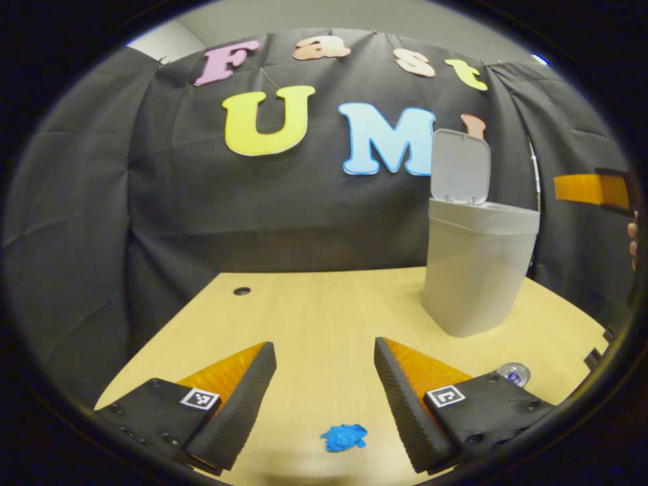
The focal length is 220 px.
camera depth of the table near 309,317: 49.4 cm.
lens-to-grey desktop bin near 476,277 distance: 31.9 cm.
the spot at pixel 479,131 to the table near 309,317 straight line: 110.7 cm.
